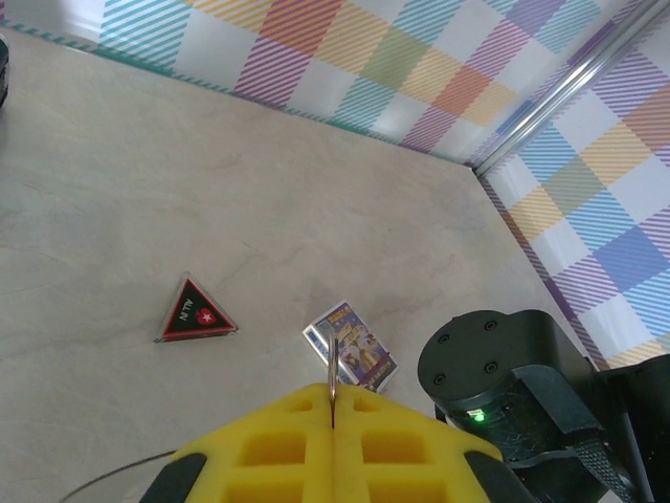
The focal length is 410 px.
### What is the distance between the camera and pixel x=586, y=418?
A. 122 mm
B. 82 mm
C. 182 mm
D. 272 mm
C

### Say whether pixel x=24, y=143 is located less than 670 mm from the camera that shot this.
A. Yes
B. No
A

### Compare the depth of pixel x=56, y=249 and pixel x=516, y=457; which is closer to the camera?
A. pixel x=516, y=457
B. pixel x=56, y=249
A

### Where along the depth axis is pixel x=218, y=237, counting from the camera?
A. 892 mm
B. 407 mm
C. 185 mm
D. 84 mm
B

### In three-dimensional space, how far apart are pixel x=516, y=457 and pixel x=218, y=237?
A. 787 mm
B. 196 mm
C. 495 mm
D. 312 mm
D

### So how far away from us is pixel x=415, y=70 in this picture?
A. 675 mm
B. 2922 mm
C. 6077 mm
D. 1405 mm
A

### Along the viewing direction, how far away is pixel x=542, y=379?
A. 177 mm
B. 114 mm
A

